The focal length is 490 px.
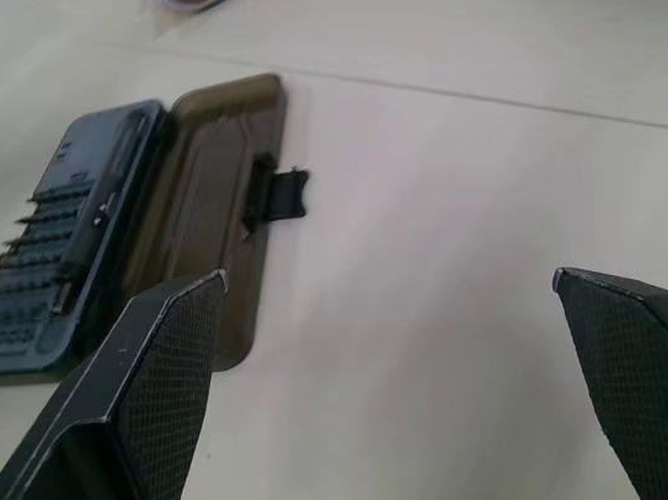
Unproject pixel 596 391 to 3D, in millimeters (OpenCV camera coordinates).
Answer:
(48, 26, 89)

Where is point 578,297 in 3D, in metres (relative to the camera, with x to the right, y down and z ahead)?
(0.048, 0.009, 0.095)

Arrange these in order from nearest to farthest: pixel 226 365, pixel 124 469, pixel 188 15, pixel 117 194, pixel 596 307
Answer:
pixel 124 469, pixel 596 307, pixel 226 365, pixel 117 194, pixel 188 15

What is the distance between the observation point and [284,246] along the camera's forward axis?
0.24 meters

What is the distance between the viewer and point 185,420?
0.08 metres

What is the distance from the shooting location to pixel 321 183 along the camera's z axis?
10.41 inches

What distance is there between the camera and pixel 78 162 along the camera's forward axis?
31.9 centimetres

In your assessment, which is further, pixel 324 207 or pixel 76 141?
pixel 76 141

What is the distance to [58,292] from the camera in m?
0.25

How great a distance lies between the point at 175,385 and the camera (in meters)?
0.07

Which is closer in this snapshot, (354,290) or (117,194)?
(354,290)

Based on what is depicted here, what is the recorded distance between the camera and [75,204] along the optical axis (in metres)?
0.29

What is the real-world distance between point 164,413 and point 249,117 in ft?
0.88

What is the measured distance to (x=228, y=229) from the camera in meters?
0.26

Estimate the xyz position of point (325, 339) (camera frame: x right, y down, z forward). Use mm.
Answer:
(-4, 38, 203)

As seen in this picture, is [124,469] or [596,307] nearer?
[124,469]

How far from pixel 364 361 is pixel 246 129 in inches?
6.99

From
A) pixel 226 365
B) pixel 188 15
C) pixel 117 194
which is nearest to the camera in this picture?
pixel 226 365

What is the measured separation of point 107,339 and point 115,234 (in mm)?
220

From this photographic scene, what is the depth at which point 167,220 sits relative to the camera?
273mm

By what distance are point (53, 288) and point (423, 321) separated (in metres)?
0.19

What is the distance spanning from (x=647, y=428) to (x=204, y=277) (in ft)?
0.26

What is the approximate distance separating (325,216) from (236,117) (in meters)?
0.11
